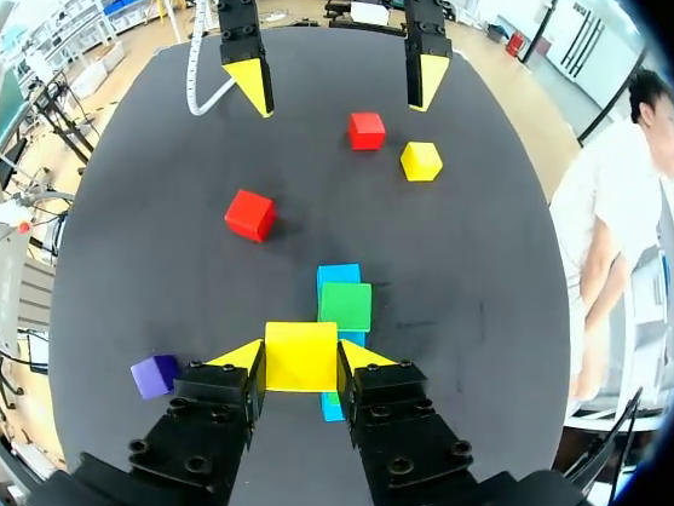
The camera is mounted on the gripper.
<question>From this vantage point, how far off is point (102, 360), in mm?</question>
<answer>156 millimeters</answer>
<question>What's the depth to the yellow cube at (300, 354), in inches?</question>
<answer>3.8 inches</answer>
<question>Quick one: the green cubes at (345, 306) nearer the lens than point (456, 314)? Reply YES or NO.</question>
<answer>YES</answer>
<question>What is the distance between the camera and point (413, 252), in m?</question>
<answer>0.231 meters</answer>
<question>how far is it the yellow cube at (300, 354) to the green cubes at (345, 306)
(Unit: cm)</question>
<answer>5.6 centimeters</answer>
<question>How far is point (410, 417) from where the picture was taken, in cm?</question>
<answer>6.0 centimeters</answer>
